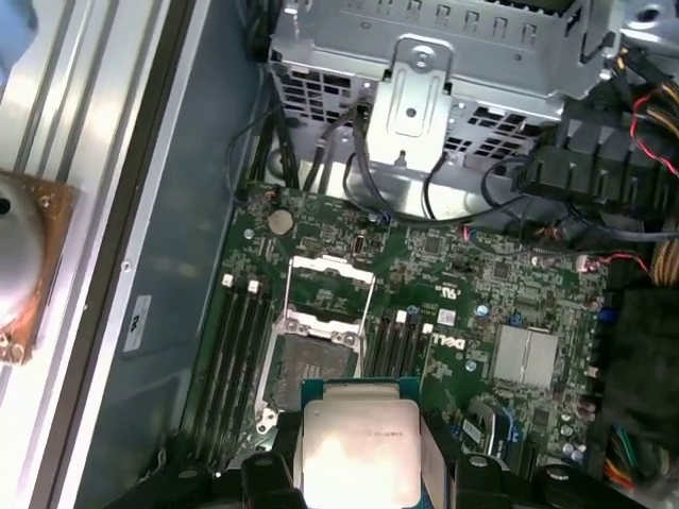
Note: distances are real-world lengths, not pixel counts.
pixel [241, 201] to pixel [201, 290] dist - 7.5 centimeters.
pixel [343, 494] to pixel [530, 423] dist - 23.5 centimeters.
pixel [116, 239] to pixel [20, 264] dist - 20.6 centimeters.
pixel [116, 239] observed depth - 18.9 centimeters.
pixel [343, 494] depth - 14.7 centimeters.
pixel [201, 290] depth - 31.4 centimeters.
